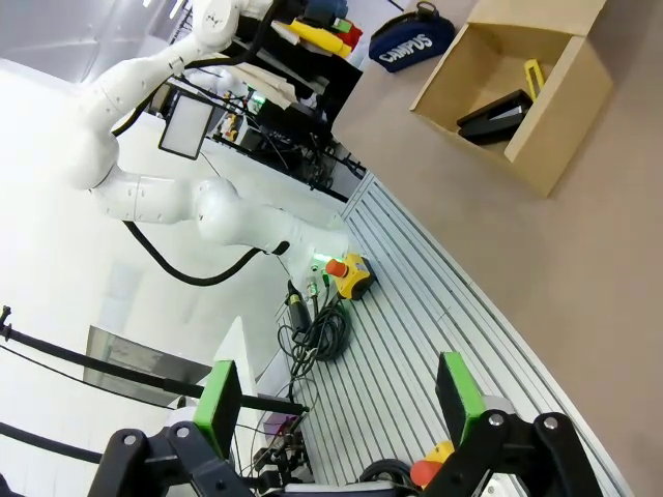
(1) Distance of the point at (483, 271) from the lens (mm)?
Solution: The depth is 446 mm.
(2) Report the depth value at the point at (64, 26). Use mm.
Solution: It's about 2058 mm away.
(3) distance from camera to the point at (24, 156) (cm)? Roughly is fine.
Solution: I'd estimate 141 cm.
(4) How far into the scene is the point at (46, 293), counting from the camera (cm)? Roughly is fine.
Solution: Estimated at 180 cm.
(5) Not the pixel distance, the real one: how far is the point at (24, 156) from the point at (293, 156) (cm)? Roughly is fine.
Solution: About 219 cm, straight-line.
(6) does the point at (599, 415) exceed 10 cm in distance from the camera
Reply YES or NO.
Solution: YES.
